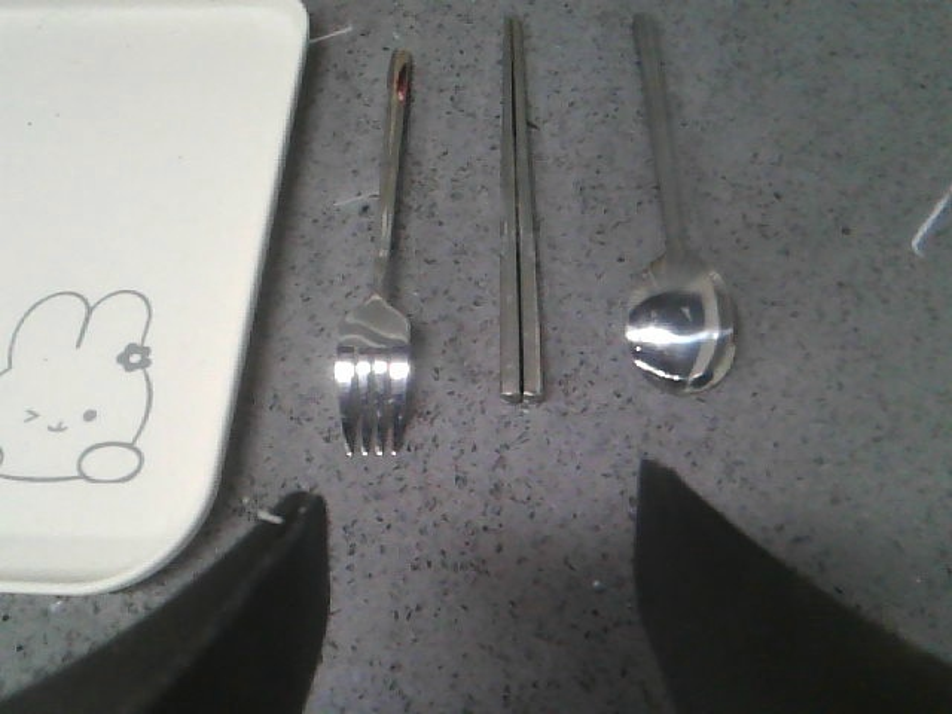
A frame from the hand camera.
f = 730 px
Which side edge of the image is the rabbit drawing not close to, right or left?
=> right
If this photo were rotated 180 degrees, which side would the rabbit drawing be on, left or right?
=> right
